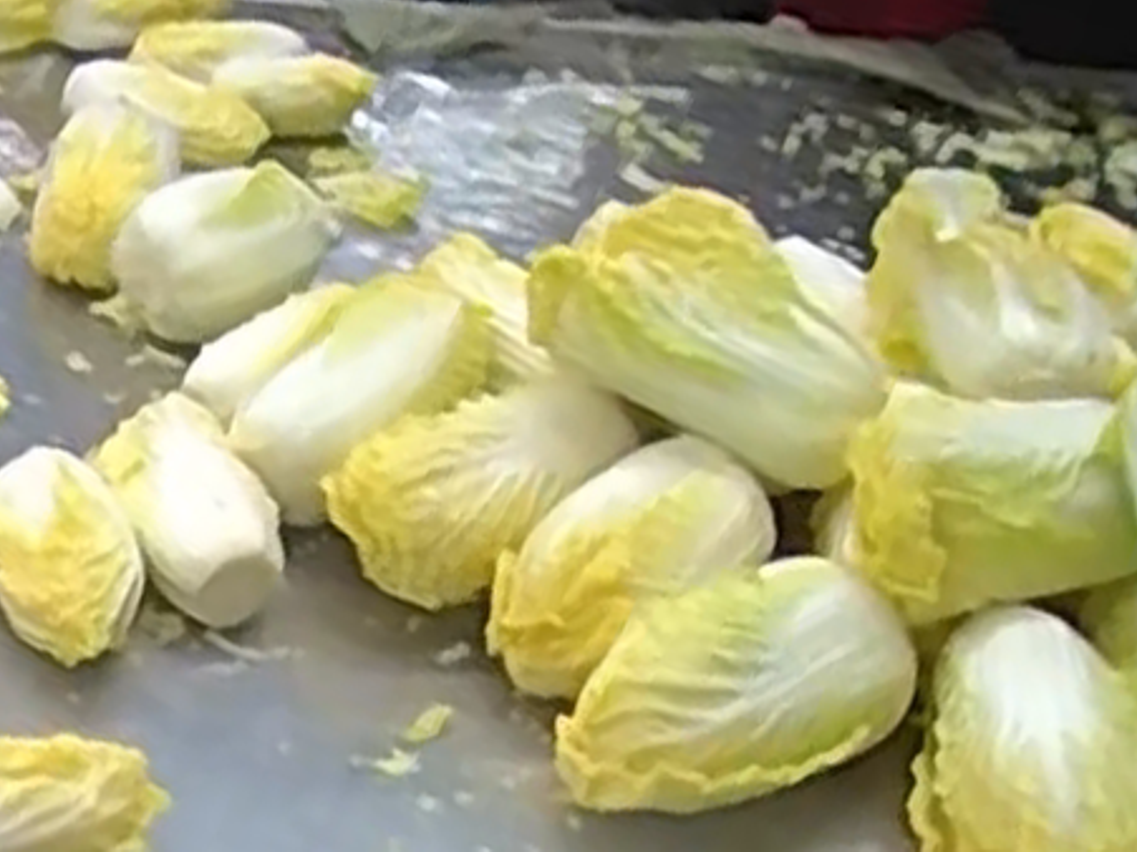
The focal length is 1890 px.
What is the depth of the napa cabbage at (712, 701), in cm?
67.6
